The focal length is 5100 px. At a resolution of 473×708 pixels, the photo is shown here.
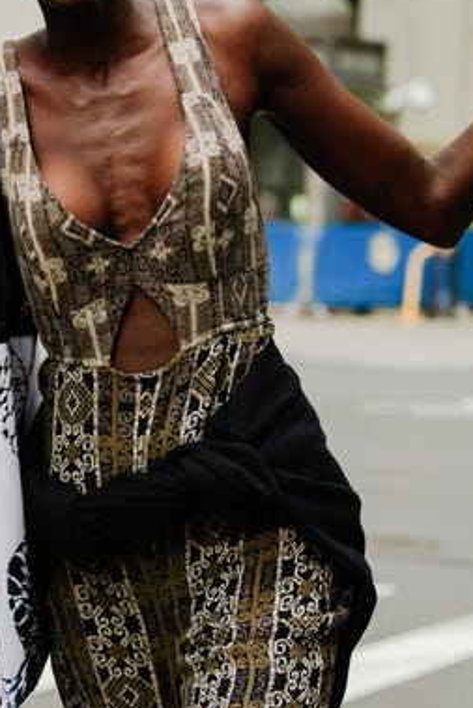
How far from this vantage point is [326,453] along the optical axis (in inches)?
273

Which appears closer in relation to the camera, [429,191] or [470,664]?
[429,191]

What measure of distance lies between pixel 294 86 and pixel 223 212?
0.41 meters

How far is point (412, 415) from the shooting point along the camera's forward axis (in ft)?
118

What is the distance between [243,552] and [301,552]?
0.08 m

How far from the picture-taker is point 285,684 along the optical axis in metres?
6.73

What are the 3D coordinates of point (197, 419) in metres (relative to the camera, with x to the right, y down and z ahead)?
(-0.05, 0.09, 6.79)

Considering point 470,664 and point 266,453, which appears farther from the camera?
point 470,664

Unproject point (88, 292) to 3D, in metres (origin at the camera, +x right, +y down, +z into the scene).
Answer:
(-0.20, -0.08, 6.76)

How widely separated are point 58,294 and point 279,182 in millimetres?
52623

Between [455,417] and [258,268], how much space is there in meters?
29.2

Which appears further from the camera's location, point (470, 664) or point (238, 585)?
point (470, 664)

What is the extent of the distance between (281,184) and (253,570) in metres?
52.6

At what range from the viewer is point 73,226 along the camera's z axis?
6.69 meters

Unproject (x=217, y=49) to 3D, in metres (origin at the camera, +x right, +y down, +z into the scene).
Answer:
(-0.03, -0.42, 6.99)

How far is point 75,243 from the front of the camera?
6.71 meters

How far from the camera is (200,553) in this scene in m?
6.81

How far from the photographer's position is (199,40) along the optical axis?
696cm

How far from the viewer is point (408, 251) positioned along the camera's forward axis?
194 ft

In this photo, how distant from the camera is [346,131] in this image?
7172 millimetres

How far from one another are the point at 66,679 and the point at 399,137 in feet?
2.96
